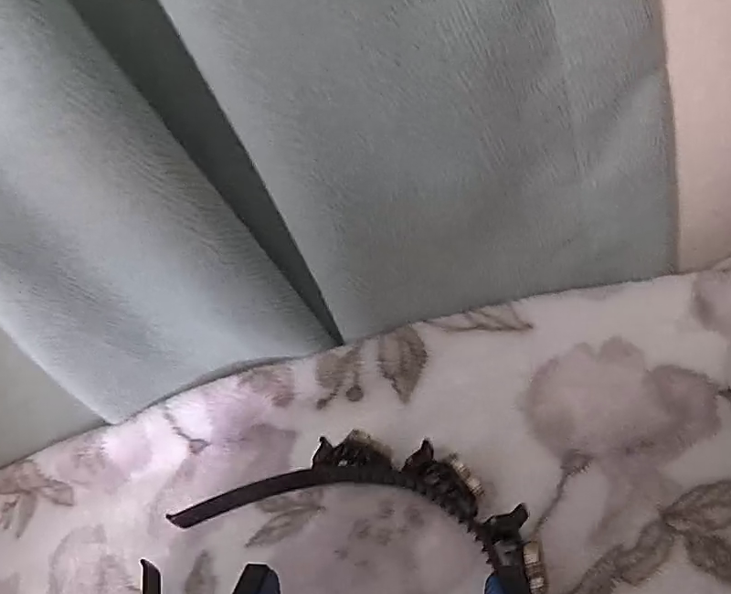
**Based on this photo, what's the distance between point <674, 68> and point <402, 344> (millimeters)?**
roughly 136 mm

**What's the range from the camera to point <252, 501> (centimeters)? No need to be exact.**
The depth is 19 cm.

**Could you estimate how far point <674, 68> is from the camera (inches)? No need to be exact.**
It's about 6 in away.

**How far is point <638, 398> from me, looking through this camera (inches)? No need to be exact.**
The depth is 6 in.

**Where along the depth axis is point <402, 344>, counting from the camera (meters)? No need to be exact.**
It's about 0.20 m away.

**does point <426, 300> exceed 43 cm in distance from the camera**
No

